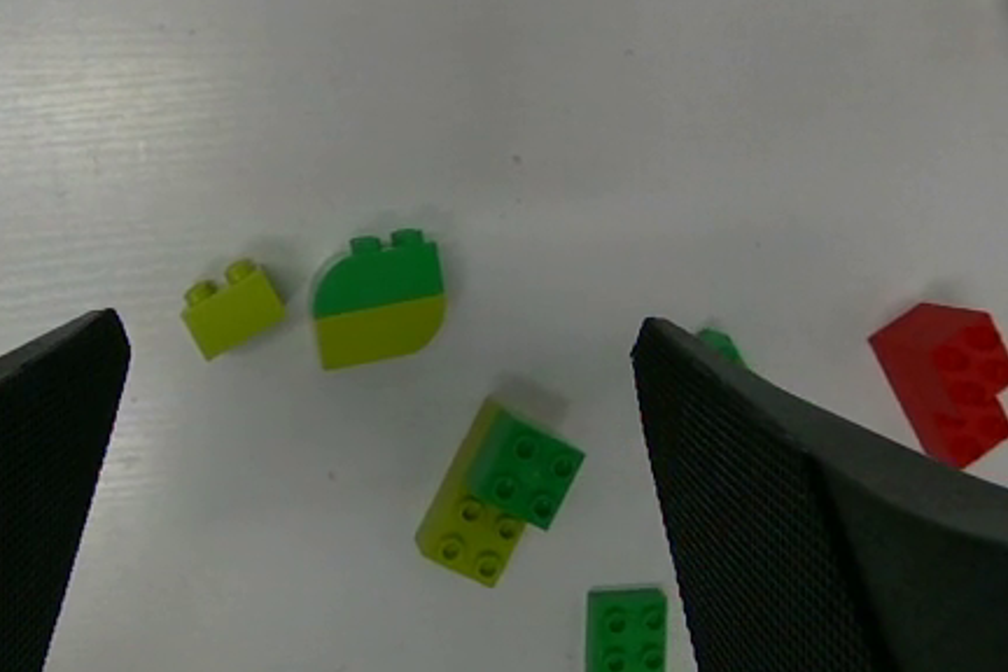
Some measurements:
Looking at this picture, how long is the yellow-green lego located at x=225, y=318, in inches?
1.2 in.
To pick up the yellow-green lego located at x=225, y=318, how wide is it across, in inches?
0.9 in.
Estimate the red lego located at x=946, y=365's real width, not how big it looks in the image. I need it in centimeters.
4.5 cm.
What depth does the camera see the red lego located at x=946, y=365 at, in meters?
0.357 m.
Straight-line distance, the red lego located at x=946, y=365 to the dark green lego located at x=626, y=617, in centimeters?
16.1 cm.
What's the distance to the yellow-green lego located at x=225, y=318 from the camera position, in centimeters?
31.5 cm.
